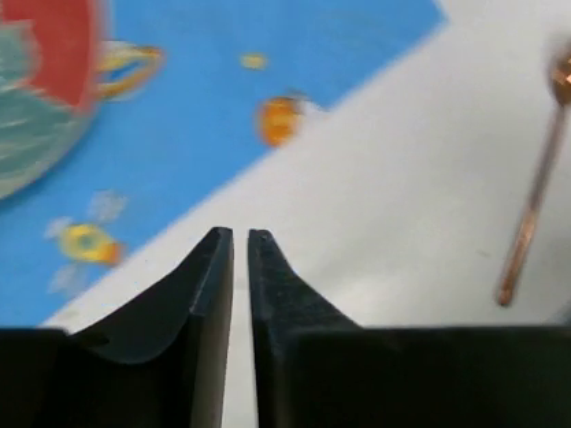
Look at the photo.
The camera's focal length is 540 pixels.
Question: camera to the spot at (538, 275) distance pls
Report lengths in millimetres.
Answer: 407 millimeters

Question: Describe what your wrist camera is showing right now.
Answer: Your dark gripper fingers rise from the bottom of a blurry view over a white surface. A blue area with small yellow and orange designs fills the upper left, partly covered by a round red and pale green item. A copper-coloured utensil with a long handle lies to the right.

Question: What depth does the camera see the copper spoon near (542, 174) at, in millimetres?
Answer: 403 millimeters

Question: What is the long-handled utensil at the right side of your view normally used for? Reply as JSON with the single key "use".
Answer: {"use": "stirring or scooping food and drinks"}

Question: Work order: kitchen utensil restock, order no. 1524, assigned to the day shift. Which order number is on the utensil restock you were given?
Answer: Order no. 1524

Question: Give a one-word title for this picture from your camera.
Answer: Tabletop

